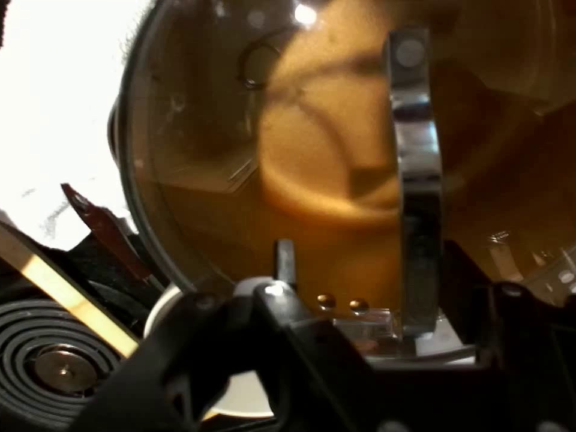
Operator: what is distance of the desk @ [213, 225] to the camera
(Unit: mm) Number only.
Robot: no desk visible
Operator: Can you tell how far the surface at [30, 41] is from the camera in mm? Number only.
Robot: 222
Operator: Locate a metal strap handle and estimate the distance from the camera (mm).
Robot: [416, 150], 125 mm
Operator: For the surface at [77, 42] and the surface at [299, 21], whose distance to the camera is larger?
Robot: surface at [299, 21]
